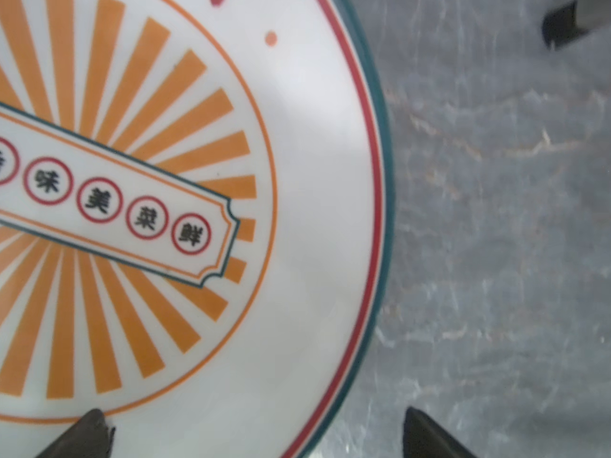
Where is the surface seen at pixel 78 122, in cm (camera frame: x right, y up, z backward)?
(-7.1, 3.1, -9.1)

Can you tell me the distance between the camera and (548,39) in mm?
166

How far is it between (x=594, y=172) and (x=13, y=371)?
10.30 inches

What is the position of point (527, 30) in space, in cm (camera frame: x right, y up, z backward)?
(9.6, 8.2, -16.2)

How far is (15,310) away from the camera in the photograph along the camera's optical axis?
86 mm

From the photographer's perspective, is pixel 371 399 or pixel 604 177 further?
pixel 604 177

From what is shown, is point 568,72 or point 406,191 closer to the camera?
point 406,191

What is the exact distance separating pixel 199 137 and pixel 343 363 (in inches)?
3.86

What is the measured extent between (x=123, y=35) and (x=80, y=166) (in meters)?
0.04

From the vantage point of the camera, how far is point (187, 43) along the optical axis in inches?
4.10

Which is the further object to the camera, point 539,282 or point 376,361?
point 539,282

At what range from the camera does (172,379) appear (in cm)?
10.5

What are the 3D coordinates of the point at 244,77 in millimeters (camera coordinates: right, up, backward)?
(-22, 49, -112)

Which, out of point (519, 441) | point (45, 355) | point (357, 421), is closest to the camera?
point (45, 355)

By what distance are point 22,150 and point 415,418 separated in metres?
0.13

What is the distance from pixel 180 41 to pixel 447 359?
16.0cm

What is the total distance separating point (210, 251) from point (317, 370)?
6.1 cm

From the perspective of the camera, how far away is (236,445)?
0.11m

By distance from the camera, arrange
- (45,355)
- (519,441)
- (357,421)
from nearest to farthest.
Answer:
(45,355) → (357,421) → (519,441)

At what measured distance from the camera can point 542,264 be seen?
172 millimetres

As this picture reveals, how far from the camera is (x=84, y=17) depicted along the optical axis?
90mm

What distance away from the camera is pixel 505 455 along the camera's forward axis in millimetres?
168

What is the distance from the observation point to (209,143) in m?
0.11
